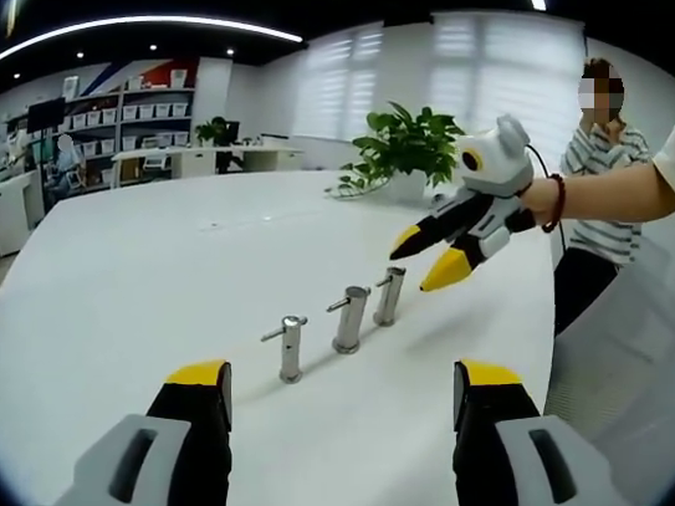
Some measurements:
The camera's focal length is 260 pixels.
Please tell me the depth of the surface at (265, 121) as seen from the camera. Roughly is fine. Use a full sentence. From the lens, the surface at (265, 121) is about 183 inches away.
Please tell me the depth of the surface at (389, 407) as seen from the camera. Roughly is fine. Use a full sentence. From the lens, the surface at (389, 407) is about 7 inches away.
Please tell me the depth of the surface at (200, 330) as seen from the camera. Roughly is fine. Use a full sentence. From the lens, the surface at (200, 330) is about 9 inches away.
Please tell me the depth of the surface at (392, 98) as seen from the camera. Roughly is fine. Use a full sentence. From the lens, the surface at (392, 98) is about 105 inches away.
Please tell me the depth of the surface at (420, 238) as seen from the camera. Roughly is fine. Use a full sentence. From the lens, the surface at (420, 238) is about 10 inches away.
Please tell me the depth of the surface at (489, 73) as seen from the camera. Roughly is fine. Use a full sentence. From the lens, the surface at (489, 73) is about 71 inches away.
